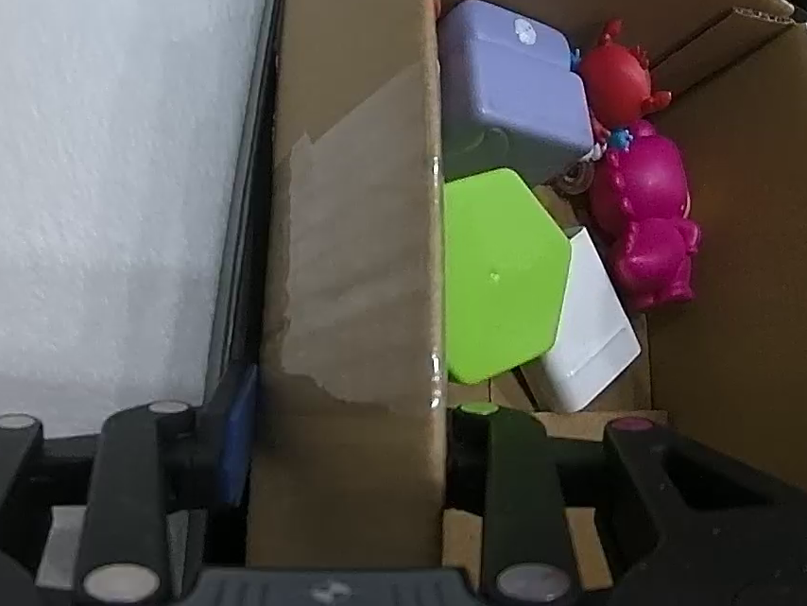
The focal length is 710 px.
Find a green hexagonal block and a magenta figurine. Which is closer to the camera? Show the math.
Green hexagonal block: pixel (506, 247), depth ≈ 16.2 cm
Magenta figurine: pixel (637, 196), depth ≈ 22.0 cm
Compare the depths: 16.2 < 22.0
Closer to the camera: green hexagonal block
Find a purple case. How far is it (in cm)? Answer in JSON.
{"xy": [511, 97], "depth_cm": 19.2}
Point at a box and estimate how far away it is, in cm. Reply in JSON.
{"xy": [768, 371], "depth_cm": 18.9}
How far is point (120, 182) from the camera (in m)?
0.203
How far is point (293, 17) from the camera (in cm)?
17.8
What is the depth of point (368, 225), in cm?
12.4
